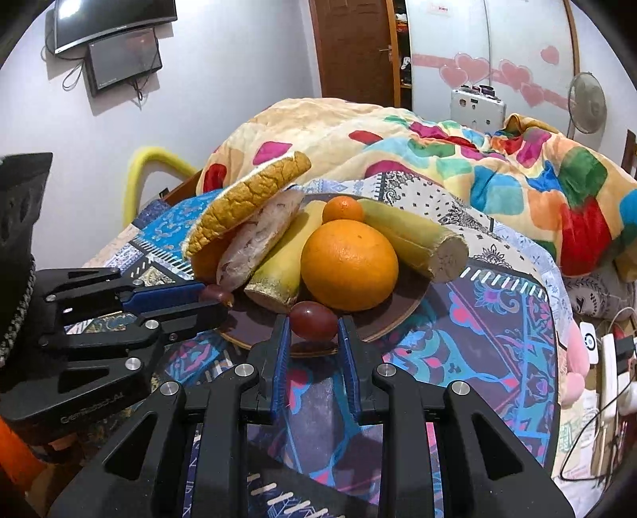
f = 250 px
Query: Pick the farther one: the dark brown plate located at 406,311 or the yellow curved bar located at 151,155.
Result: My answer is the yellow curved bar.
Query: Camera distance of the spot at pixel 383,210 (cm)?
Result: About 17.6 centimetres from the camera.
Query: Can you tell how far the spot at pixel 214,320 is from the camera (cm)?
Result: About 13.2 centimetres from the camera.
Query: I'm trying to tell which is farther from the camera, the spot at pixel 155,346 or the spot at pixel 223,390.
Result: The spot at pixel 155,346, I'd say.
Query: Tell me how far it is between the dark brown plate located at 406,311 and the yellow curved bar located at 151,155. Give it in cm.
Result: Straight line: 134.3 centimetres.
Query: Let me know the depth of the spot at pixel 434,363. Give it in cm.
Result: It's 13.1 centimetres away.
